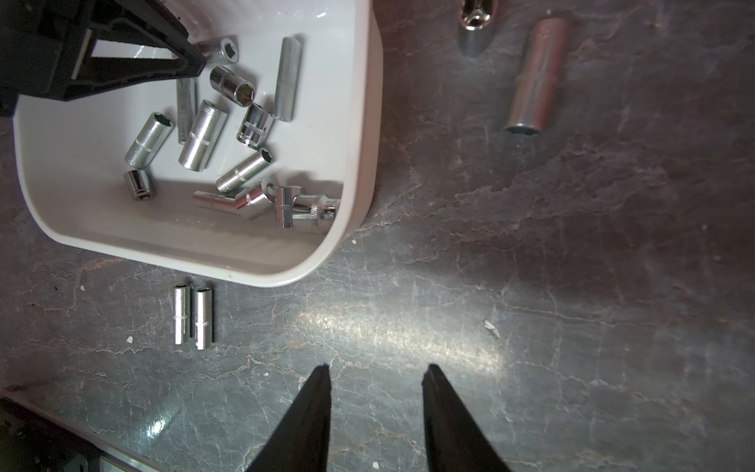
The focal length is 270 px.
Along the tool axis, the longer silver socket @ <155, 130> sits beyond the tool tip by 16.4 cm.
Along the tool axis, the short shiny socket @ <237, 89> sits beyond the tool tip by 14.0 cm.
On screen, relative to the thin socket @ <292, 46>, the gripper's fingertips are lower.
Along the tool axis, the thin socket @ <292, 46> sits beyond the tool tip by 14.7 cm.
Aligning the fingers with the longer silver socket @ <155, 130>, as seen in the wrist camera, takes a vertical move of 6.1 cm up.
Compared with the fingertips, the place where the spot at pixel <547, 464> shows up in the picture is lower.
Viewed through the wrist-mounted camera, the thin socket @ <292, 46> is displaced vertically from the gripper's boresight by 11.2 cm up.
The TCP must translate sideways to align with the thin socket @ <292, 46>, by 5.6 cm to the left.
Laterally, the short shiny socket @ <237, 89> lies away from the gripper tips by 9.5 cm to the left.
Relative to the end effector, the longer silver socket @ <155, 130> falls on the left.
